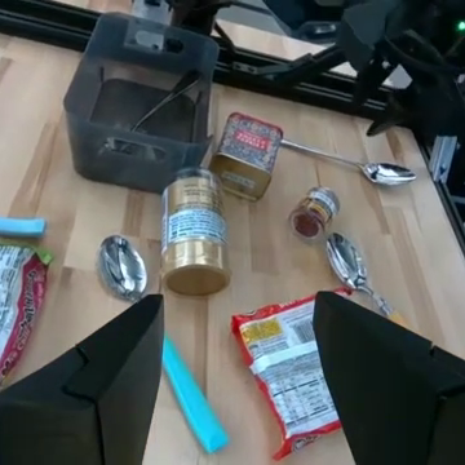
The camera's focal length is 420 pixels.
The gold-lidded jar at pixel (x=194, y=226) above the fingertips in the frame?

yes

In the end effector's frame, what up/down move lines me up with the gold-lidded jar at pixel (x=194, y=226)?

down 5.8cm

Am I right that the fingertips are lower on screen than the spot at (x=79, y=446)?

no

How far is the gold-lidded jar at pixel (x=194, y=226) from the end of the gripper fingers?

24.8cm

